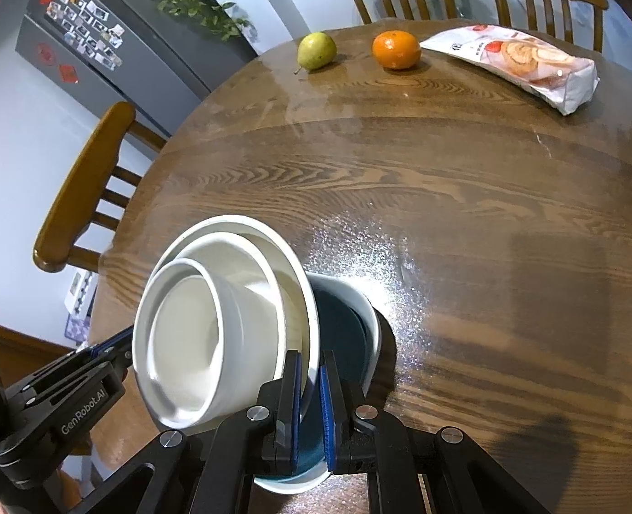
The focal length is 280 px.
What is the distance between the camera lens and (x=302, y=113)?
0.32 metres

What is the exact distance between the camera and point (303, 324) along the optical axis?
12.2 cm

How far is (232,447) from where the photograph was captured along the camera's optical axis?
58 millimetres

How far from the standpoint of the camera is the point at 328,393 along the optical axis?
3.40 inches

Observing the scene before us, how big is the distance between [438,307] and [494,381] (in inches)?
2.43

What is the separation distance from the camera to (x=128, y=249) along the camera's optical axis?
0.36 metres

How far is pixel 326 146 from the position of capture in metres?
0.27

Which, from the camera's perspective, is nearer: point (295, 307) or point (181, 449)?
point (181, 449)

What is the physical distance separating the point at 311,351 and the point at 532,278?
0.513 ft

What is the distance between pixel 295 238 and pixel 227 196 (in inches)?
4.64

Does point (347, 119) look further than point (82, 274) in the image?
No

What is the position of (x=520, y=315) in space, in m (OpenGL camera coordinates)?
(0.133, -0.033, -0.143)

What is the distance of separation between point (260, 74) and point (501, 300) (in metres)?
0.52

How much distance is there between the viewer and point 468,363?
0.14 m

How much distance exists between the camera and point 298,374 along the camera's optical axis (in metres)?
0.10

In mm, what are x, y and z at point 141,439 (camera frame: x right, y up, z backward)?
(-190, -193, -212)

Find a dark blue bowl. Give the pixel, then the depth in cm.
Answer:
(343, 334), 15.7 cm
